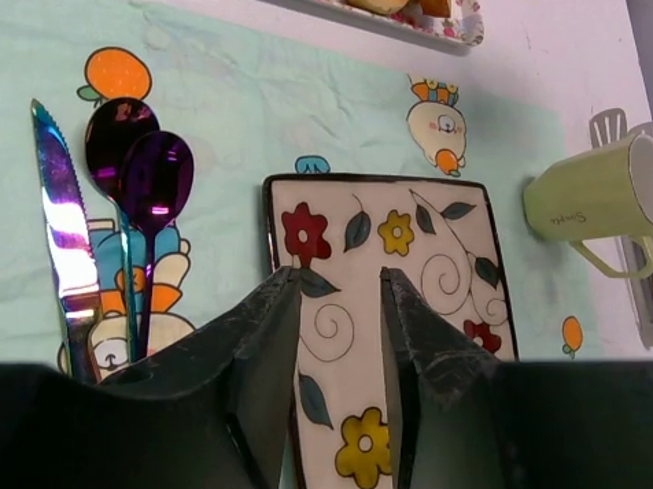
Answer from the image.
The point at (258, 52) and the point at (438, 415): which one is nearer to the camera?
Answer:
the point at (438, 415)
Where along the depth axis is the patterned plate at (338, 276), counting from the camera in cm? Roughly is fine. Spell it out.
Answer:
thirty-six centimetres
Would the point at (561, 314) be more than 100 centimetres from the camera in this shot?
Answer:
no
